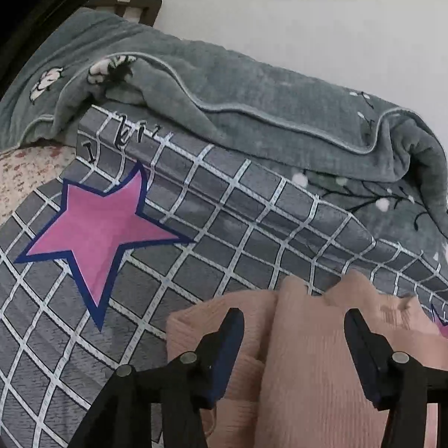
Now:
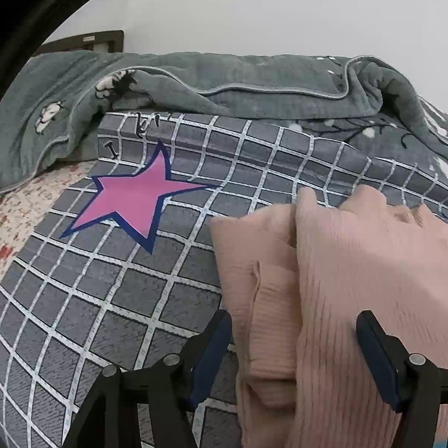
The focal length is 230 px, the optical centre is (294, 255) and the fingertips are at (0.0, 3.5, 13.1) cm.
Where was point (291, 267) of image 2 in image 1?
[254, 396]
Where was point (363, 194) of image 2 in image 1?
[354, 285]
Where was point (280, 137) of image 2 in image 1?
[278, 194]
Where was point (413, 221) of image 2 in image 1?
[399, 321]
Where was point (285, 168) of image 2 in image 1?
[274, 229]
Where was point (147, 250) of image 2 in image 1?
[96, 325]
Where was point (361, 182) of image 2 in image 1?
[356, 262]
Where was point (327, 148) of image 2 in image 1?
[330, 218]
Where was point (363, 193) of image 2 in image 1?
[354, 284]
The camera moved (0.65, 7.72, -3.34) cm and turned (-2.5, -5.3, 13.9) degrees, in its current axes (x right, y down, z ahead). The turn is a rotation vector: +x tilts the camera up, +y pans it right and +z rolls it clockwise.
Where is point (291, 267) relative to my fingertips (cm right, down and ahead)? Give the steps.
Match in image 1: (254, 396)
Lens distortion: too large to triangulate
Depth by eye ≈ 15.3 cm
Right of the camera = (x − centre x) × depth / focal length = (291 − 294) × 15.3 / 230 = -0.2 cm
Down from the camera = (y − centre y) × depth / focal length = (267 − 255) × 15.3 / 230 = 0.8 cm
Offset = (right, down, depth) − fingertips = (-0.2, 0.8, 15.3) − (0.0, 3.5, 13.1) = (-0.2, -2.7, 2.2) cm
Between the fingers? no
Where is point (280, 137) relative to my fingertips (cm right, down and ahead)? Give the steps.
Match in image 1: (278, 194)
Lens distortion: too large to triangulate
Depth by eye ≈ 25.9 cm
Right of the camera ≈ -1.8 cm
Down from the camera ≈ -14.6 cm
Offset = (right, down, depth) − fingertips = (-1.8, -14.6, 25.9) − (0.0, 3.5, 13.1) = (-1.8, -18.1, 12.8) cm
Between the fingers? no
